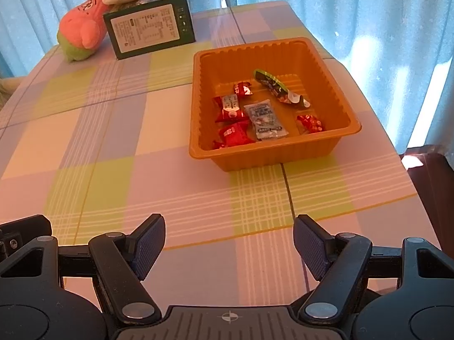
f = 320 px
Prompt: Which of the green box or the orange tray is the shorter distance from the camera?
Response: orange tray

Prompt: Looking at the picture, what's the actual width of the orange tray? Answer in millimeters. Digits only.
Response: 217

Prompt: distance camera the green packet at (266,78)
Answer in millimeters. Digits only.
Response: 531

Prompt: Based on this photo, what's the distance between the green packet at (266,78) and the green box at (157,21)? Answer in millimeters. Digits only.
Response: 335

